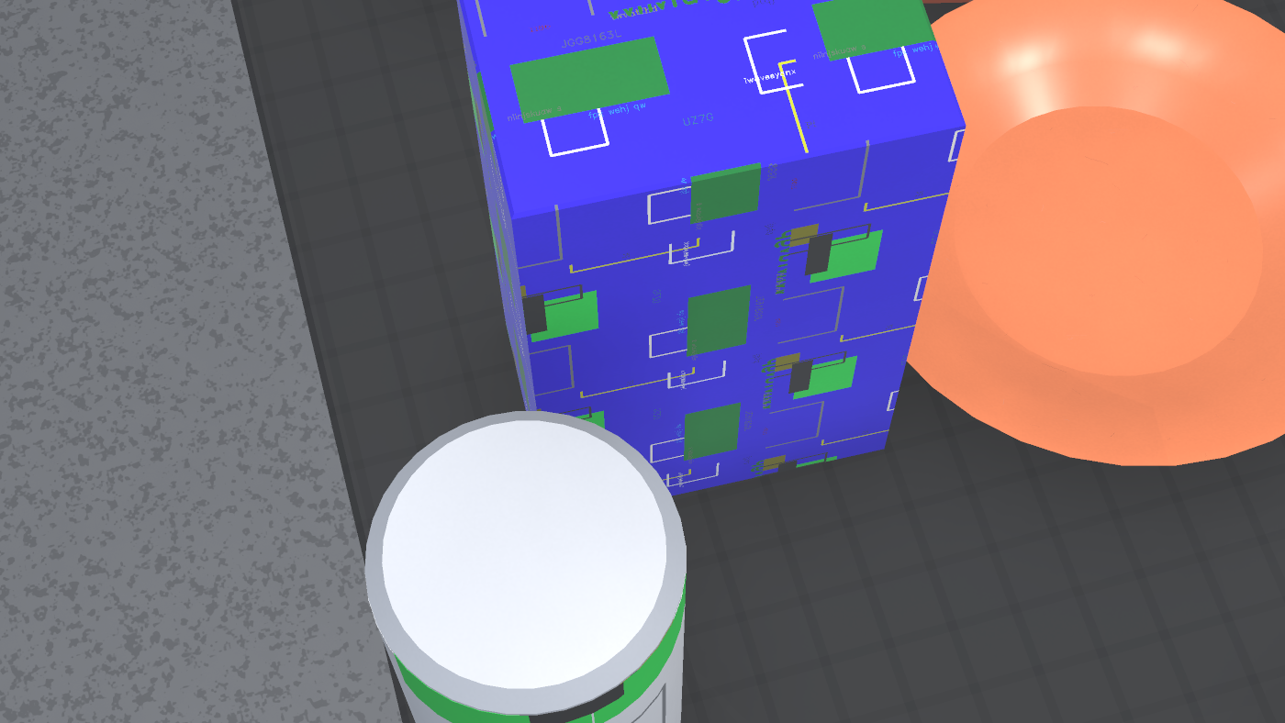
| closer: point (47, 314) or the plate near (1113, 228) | plate near (1113, 228) |
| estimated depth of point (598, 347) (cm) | 46 |
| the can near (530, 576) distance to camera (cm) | 42 |
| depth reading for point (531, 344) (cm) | 45 |
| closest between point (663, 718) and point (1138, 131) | point (663, 718) |
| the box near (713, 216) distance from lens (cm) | 42 |
